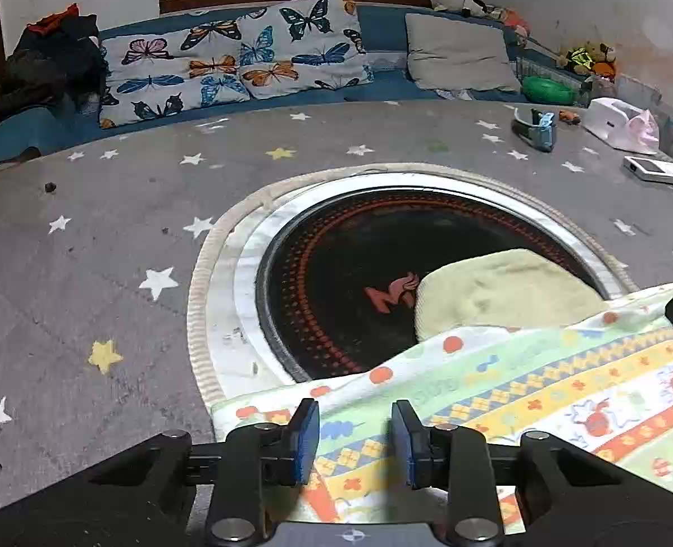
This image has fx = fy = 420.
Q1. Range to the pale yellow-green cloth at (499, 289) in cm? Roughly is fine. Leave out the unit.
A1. 23

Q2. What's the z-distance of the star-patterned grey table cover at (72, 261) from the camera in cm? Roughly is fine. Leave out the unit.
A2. 25

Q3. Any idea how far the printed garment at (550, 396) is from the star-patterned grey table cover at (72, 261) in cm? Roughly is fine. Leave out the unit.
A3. 30

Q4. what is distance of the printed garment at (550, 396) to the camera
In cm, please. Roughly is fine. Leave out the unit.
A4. 16

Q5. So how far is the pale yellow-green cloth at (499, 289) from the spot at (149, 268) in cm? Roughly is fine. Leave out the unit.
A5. 22

